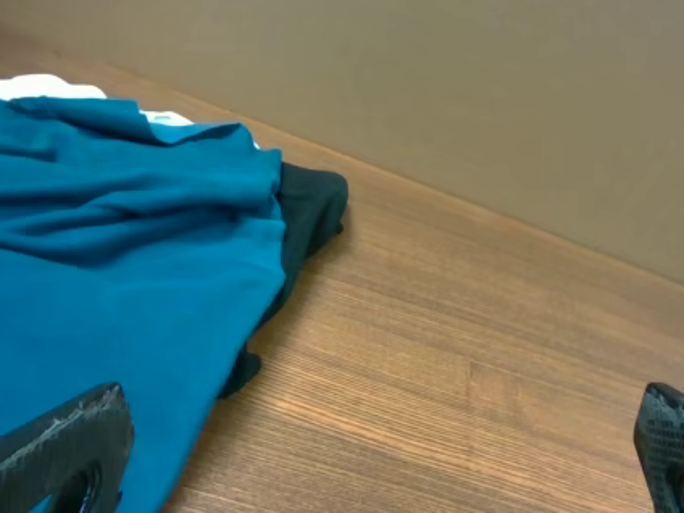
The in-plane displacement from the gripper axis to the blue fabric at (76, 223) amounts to 183 mm left and 63 mm down.
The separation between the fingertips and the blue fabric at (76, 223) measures 282 mm.
